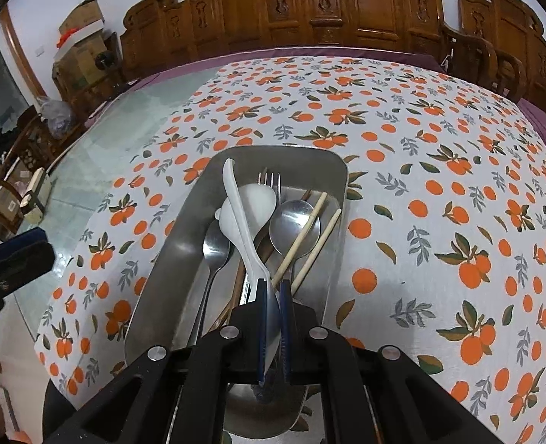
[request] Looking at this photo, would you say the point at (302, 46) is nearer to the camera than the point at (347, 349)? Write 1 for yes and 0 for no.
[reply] 0
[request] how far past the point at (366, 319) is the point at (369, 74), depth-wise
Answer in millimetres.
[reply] Depth-wise, the point at (369, 74) exceeds the point at (366, 319) by 229 millimeters.
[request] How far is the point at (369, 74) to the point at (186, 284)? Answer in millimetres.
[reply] The point at (186, 284) lies at a distance from the point at (369, 74) of about 496 millimeters.
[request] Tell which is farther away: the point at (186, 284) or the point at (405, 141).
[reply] Of the point at (186, 284) and the point at (405, 141), the more remote from the camera is the point at (405, 141).
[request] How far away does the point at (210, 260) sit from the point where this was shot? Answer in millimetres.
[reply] From the lens, the point at (210, 260) is about 203 millimeters away.
